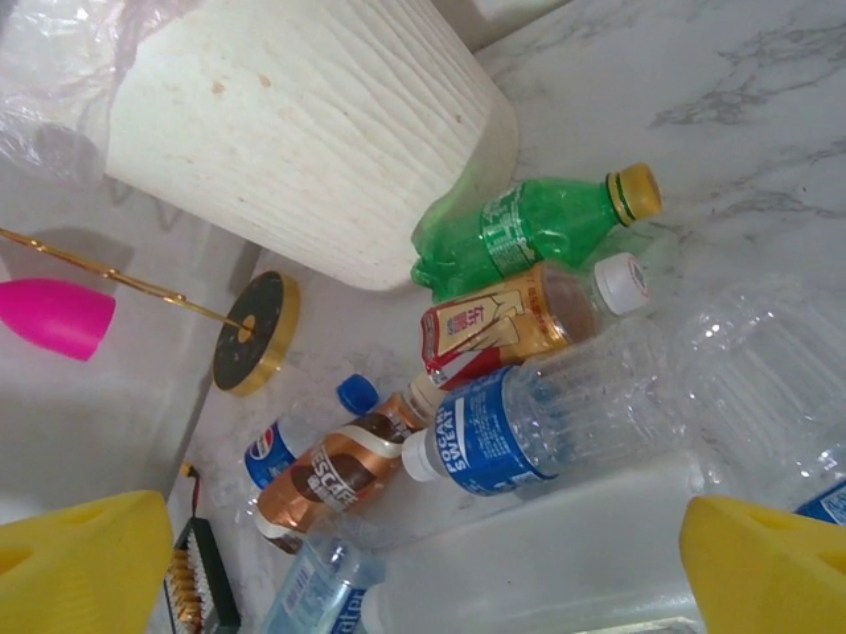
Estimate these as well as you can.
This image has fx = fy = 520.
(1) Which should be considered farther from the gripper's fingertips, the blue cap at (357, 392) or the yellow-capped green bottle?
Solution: blue cap
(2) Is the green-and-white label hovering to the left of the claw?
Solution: no
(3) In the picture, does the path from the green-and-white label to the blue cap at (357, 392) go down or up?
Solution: down
